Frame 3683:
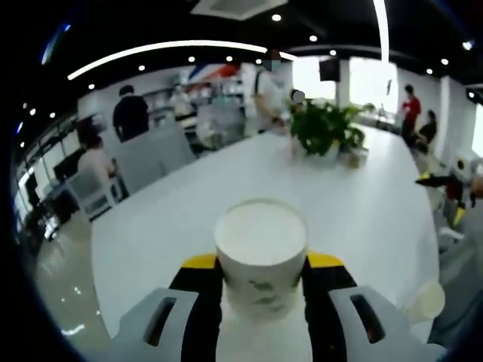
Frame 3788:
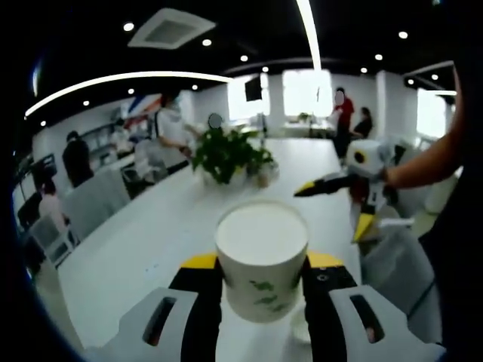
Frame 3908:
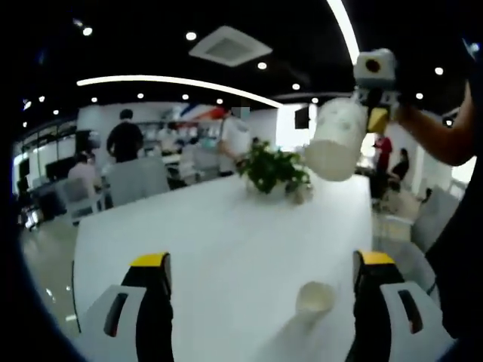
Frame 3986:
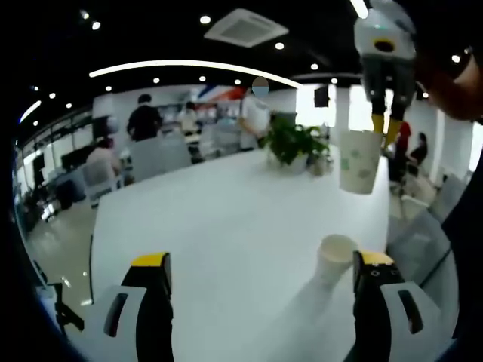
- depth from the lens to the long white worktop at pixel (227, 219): 0.510 m.
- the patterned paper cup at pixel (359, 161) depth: 0.172 m.
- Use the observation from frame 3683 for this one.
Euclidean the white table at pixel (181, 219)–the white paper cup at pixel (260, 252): 0.493 m.
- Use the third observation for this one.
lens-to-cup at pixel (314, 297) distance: 0.218 m.
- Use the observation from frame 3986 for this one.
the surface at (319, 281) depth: 0.277 m.
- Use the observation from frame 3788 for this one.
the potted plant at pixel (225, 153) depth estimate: 0.665 m.
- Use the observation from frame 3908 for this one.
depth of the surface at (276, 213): 0.767 m.
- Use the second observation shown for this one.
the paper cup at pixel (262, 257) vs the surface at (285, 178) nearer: The paper cup at pixel (262, 257).
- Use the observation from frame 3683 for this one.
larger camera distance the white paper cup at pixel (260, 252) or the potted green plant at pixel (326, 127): The potted green plant.
